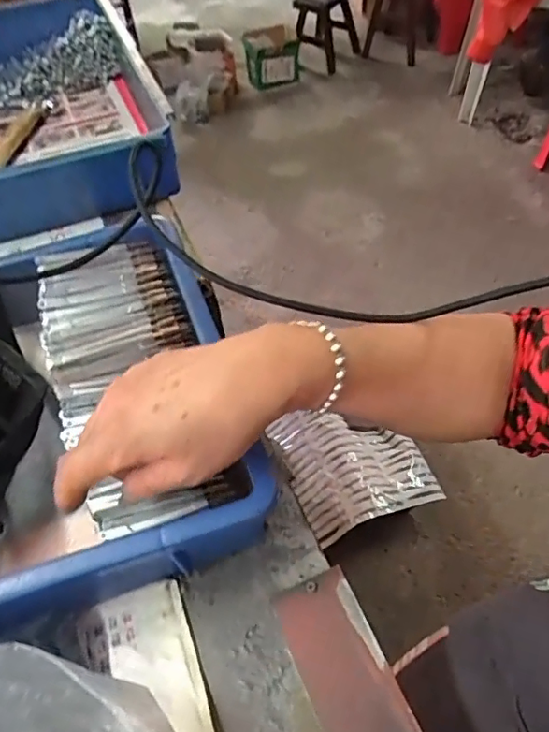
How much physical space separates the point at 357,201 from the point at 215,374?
1.474m

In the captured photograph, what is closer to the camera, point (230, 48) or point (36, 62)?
point (36, 62)

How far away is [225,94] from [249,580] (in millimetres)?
1832

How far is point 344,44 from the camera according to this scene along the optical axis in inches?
86.34

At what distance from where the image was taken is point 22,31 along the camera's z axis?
0.822m

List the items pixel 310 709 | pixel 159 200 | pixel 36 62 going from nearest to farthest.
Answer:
pixel 310 709 → pixel 159 200 → pixel 36 62

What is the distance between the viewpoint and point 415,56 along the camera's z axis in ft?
7.150

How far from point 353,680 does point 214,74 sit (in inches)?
75.92

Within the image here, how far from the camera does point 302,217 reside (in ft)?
5.628

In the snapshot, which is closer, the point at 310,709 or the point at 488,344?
the point at 310,709

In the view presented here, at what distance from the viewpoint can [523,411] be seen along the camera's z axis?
333 millimetres

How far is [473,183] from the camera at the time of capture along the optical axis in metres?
1.682

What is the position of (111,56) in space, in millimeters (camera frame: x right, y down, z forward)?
(-204, -395, 766)

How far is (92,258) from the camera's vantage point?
1.478 feet

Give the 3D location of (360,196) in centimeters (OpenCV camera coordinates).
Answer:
(26.7, -48.5, 162.0)

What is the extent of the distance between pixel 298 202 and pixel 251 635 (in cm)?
152.6

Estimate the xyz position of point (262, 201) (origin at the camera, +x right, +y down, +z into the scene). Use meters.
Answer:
(-0.022, -0.489, 1.720)

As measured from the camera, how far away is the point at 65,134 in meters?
0.716

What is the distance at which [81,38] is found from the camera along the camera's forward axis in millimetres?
755

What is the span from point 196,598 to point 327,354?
17.8 cm

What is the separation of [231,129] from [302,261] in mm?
762

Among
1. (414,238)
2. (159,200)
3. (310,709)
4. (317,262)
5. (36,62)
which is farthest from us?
(414,238)

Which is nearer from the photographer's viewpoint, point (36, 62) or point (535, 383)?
point (535, 383)
